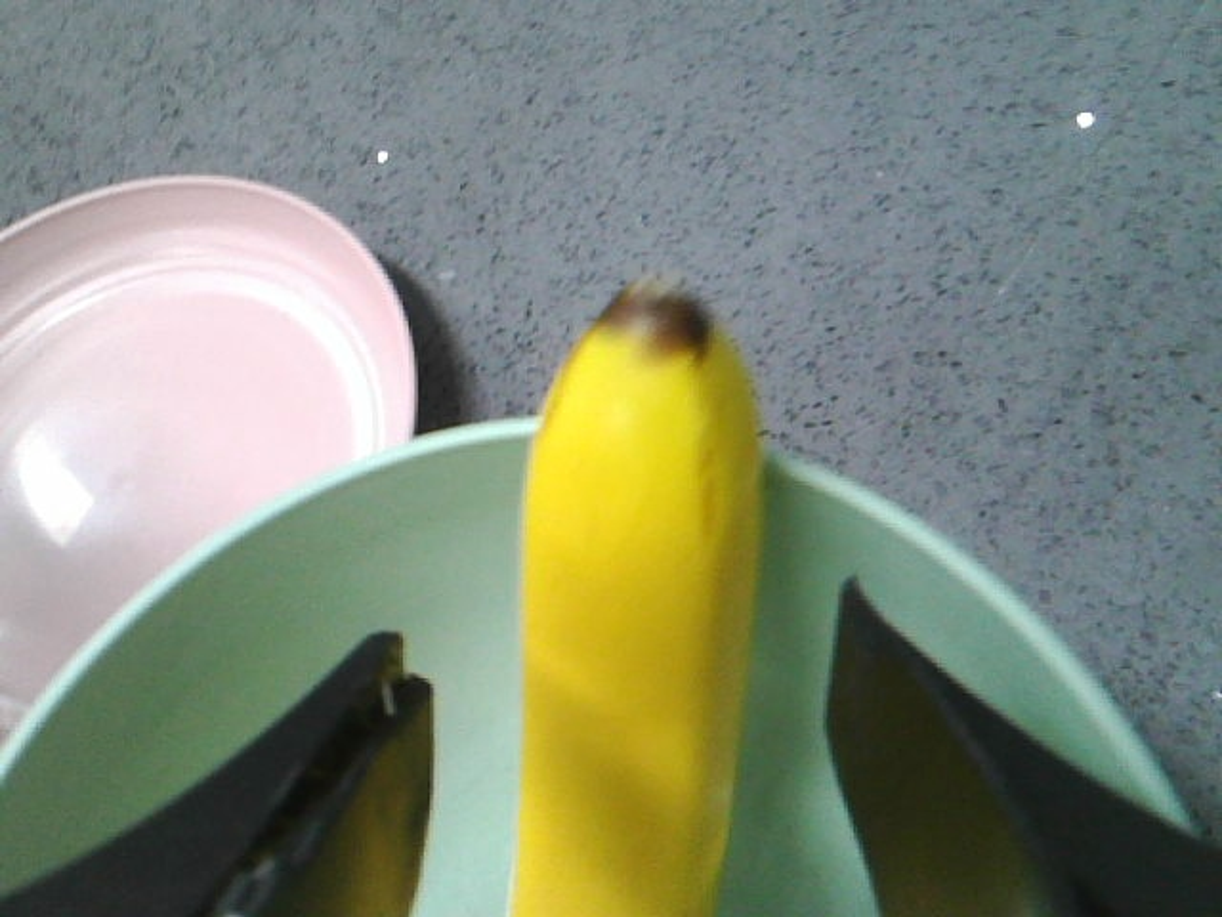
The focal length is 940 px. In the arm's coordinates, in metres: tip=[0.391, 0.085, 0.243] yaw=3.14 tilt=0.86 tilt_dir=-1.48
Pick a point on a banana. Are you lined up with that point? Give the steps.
Banana: at (640, 575)
Going straight down, the gripper lands at: (656, 753)
Gap right in the image: about 0.000 m
Gap up in the image: about 0.021 m
Image right, in the arm's axes = (cos(yaw), sin(yaw)) = (cos(3.14), sin(3.14)) = (-1.000, 0.002)
Image up, in the arm's axes = (-sin(yaw), cos(yaw)) = (-0.002, -1.000)
Move = gap right * image right + gap up * image up = 0.000 * (-1.000, 0.002) + 0.021 * (-0.002, -1.000) = (0.000, -0.021) m
Goal = tip + move = (0.391, 0.085) + (0.000, -0.021) = (0.391, 0.064) m
Length of the move = sqrt(0.000^2 + (-0.021)^2) = 0.021 m
Lined up (within 0.02 m)? 0.021 >= 0.02, so no
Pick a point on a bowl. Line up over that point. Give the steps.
Bowl: at (231, 633)
Going straight down, the gripper lands at: (656, 753)
Gap right in the image: about -0.084 m
Gap up in the image: about 0.029 m
Image right, in the arm's axes = (cos(yaw), sin(yaw)) = (cos(3.14), sin(3.14)) = (-1.000, 0.002)
Image up, in the arm's axes = (-sin(yaw), cos(yaw)) = (-0.002, -1.000)
Move = gap right * image right + gap up * image up = -0.084 * (-1.000, 0.002) + 0.029 * (-0.002, -1.000) = (0.084, -0.029) m
Goal = tip + move = (0.391, 0.085) + (0.084, -0.029) = (0.475, 0.056) m
Length of the move = sqrt(0.084^2 + (-0.029)^2) = 0.089 m
Already lined up (within 0.02 m)? 0.089 >= 0.02, so no
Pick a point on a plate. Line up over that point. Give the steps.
Plate: at (174, 365)
Going straight down, the gripper lands at: (656, 753)
Gap right in the image: about -0.160 m
Gap up in the image: about 0.145 m
Image right, in the arm's axes = (cos(yaw), sin(yaw)) = (cos(3.14), sin(3.14)) = (-1.000, 0.002)
Image up, in the arm's axes = (-sin(yaw), cos(yaw)) = (-0.002, -1.000)
Move = gap right * image right + gap up * image up = -0.160 * (-1.000, 0.002) + 0.145 * (-0.002, -1.000) = (0.160, -0.145) m
Goal = tip + move = (0.391, 0.085) + (0.160, -0.145) = (0.551, -0.060) m
Length of the move = sqrt(0.160^2 + (-0.145)^2) = 0.216 m
Already lined up (within 0.02 m)? 0.216 >= 0.02, so no
